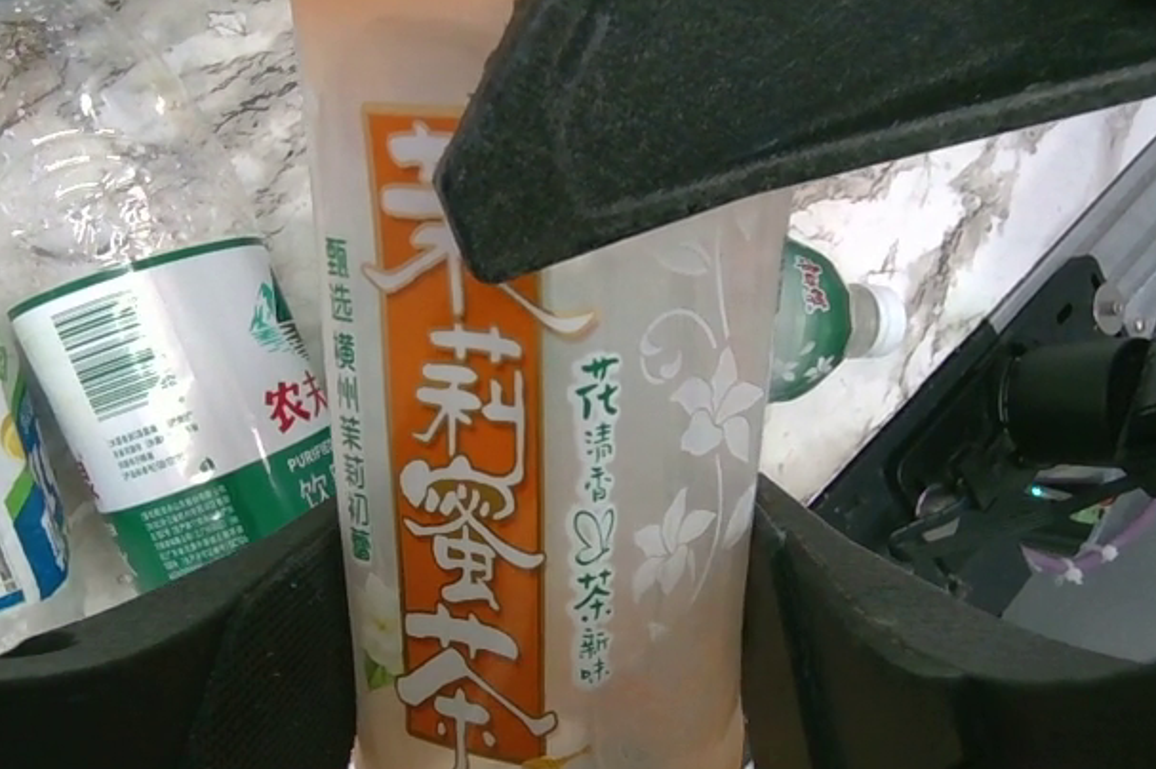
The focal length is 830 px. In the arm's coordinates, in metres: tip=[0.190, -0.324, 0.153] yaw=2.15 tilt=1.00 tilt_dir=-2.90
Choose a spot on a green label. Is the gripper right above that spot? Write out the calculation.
Green label: pixel (178, 532)
Spot straight below the gripper: (370, 454)
Gap right in the image ≈ -0.059 m
Gap up in the image ≈ -0.015 m
Image right, in the arm's axes = (cos(yaw), sin(yaw)) = (cos(2.15), sin(2.15)) = (-0.547, 0.837)
Image up, in the arm's axes = (-sin(yaw), cos(yaw)) = (-0.837, -0.547)
Move = gap right × image right + gap up × image up = -0.059 × (-0.547, 0.837) + (-0.015) × (-0.837, -0.547) = (0.045, -0.041) m
New position = tip + move = (0.190, -0.324) + (0.045, -0.041) = (0.235, -0.365) m
Distance to move = √(0.045² + (-0.041)²) = 0.061 m
Lined up (within 0.02 m)? 0.061 ≥ 0.02, so no
